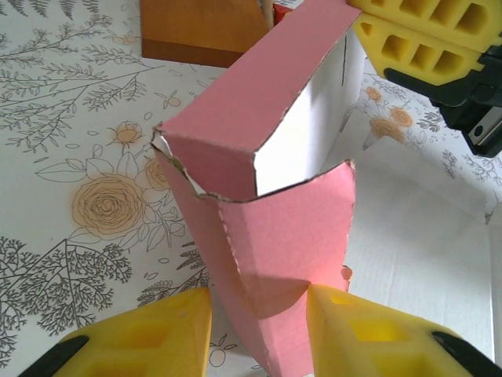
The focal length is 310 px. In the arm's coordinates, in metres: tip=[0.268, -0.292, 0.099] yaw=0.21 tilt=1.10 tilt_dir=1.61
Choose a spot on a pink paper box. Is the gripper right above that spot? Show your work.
Pink paper box: pixel (243, 153)
Where the gripper would land: (259, 300)
Gap right in the image: about -0.017 m
Gap up in the image: about 0.019 m
Image right, in the arm's axes = (cos(yaw), sin(yaw)) = (cos(0.21), sin(0.21)) = (0.978, 0.208)
Image up, in the arm's axes = (-sin(yaw), cos(yaw)) = (-0.208, 0.978)
Move = gap right * image right + gap up * image up = -0.017 * (0.978, 0.208) + 0.019 * (-0.208, 0.978) = (-0.021, 0.015) m
Target = tip + move = (0.268, -0.292) + (-0.021, 0.015) = (0.247, -0.277) m
Length of the move = sqrt((-0.021)^2 + 0.015^2) = 0.026 m
Lined up (within 0.02 m)? 0.026 >= 0.02, so no
